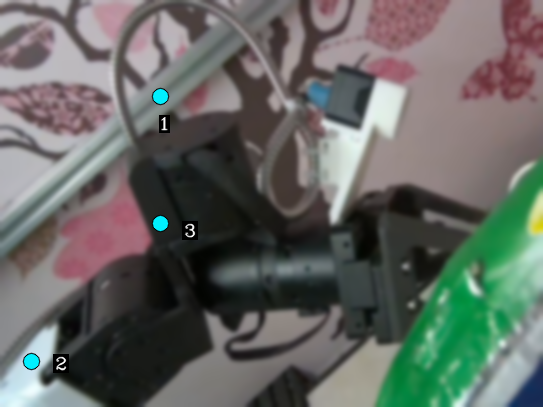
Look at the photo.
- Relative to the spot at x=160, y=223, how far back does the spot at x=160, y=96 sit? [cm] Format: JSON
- {"answer_cm": 26.6}
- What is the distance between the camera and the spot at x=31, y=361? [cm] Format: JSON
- {"answer_cm": 33.5}
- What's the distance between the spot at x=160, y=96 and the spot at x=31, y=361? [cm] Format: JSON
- {"answer_cm": 31.7}
